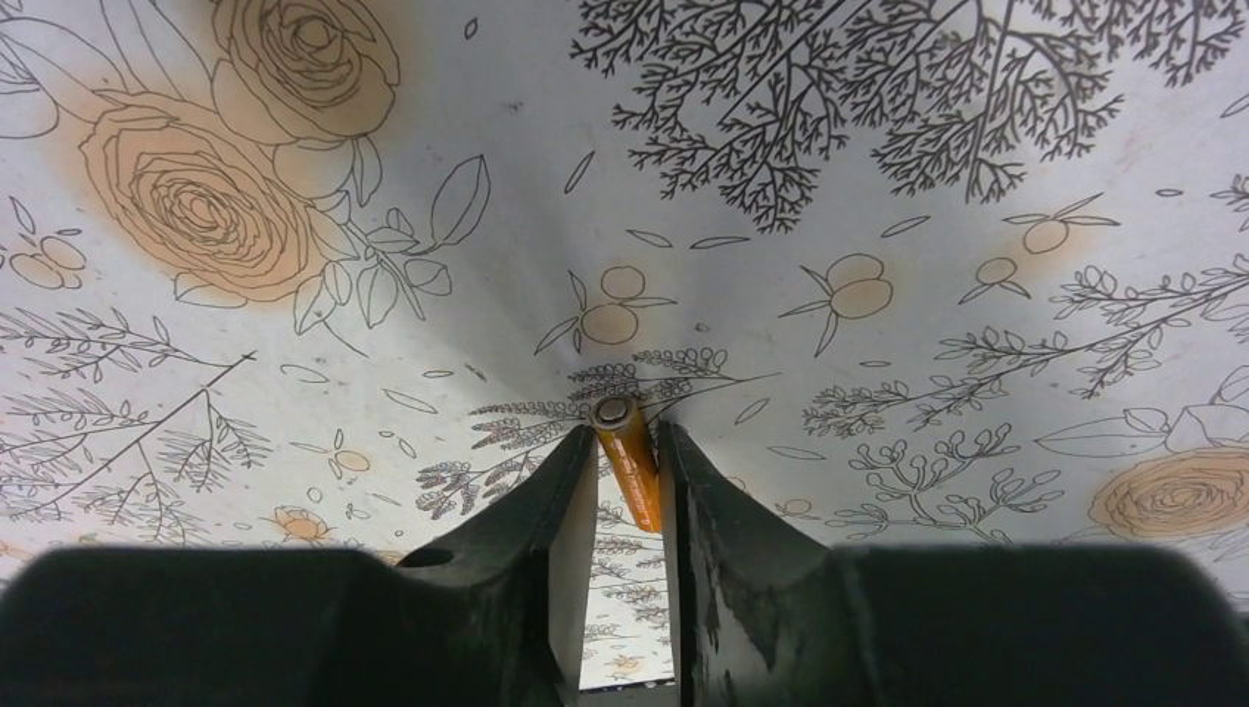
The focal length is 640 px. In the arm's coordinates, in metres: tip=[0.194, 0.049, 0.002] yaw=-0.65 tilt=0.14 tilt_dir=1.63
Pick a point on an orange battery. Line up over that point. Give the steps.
Orange battery: pixel (617, 420)
Spot straight below the gripper: (627, 438)
Gap right in the image: about -0.001 m
Gap up in the image: about 0.010 m
Image right, in the arm's axes = (cos(yaw), sin(yaw)) = (cos(-0.65), sin(-0.65)) = (0.796, -0.605)
Image up, in the arm's axes = (-sin(yaw), cos(yaw)) = (0.605, 0.796)
Move = gap right * image right + gap up * image up = -0.001 * (0.796, -0.605) + 0.010 * (0.605, 0.796) = (0.005, 0.009) m
Target = tip + move = (0.194, 0.049) + (0.005, 0.009) = (0.199, 0.058) m
Length of the move = sqrt(0.005^2 + 0.009^2) = 0.010 m
Lined up before the move (within 0.02 m)? 0.010 < 0.02, so yes
